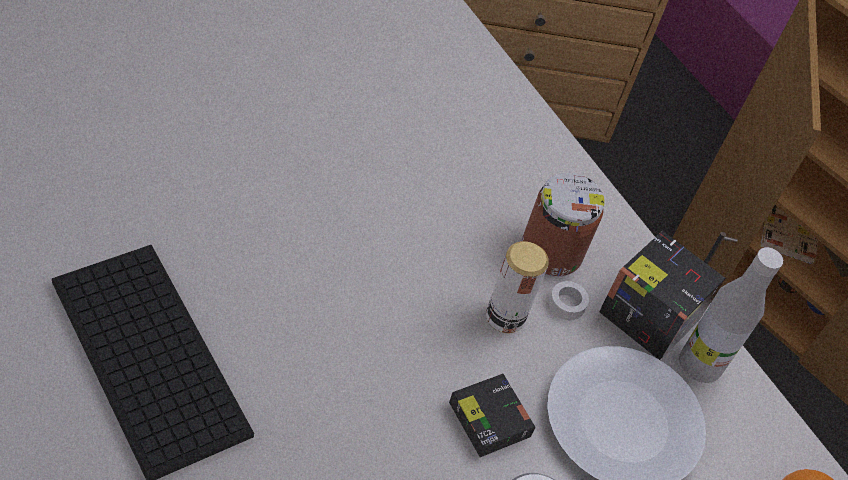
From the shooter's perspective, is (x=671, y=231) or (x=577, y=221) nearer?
(x=577, y=221)

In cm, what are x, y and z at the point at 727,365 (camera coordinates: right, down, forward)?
(38.8, 16.0, 143.9)

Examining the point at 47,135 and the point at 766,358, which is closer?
the point at 47,135

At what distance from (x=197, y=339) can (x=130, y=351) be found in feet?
0.261

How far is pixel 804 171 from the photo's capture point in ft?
8.132

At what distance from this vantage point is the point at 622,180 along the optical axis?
283.4 centimetres

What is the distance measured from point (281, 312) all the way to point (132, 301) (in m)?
0.183

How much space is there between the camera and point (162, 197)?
150.7 centimetres

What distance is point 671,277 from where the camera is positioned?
143.2 cm

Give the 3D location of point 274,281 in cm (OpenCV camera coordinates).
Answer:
(-19.3, 5.4, 145.2)

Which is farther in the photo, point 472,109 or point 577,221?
point 472,109

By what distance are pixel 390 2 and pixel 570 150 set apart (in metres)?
0.397

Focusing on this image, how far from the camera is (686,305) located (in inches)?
55.44

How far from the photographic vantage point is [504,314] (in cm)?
142.4

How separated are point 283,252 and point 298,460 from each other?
0.301 meters

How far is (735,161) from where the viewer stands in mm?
2293

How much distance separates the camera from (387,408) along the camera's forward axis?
1363mm
